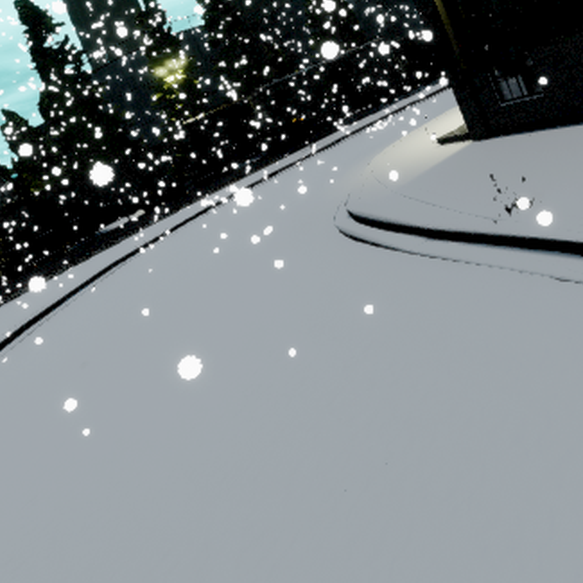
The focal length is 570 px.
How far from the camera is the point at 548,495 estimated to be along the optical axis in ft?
12.3

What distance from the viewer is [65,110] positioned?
46.3 meters

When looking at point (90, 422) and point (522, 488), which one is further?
point (90, 422)

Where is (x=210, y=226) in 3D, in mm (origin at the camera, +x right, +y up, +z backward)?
(-3154, 2669, -22829)

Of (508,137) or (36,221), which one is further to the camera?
(36,221)

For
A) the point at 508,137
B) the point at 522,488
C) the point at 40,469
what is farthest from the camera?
the point at 508,137

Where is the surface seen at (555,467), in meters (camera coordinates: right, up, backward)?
(1.72, -1.11, -3.92)

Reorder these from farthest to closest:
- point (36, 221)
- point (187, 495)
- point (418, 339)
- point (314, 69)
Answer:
point (314, 69) > point (36, 221) > point (418, 339) > point (187, 495)

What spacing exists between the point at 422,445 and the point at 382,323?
2522mm

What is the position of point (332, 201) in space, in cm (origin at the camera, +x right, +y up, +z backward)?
(119, 262, -1621)

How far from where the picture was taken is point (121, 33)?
806 centimetres

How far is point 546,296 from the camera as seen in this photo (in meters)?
5.87

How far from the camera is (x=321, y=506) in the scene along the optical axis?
15.4 ft

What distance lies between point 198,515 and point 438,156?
11.0 meters

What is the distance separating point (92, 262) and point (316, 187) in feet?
39.8

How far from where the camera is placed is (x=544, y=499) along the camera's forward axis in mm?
3735

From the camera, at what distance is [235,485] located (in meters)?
5.52

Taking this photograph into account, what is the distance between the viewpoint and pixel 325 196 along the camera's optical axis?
57.8 feet

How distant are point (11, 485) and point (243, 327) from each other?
3546mm

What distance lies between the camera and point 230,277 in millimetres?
13095

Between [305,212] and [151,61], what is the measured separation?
3405 centimetres

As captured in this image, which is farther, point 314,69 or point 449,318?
point 314,69

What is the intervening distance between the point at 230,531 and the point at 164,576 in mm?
548
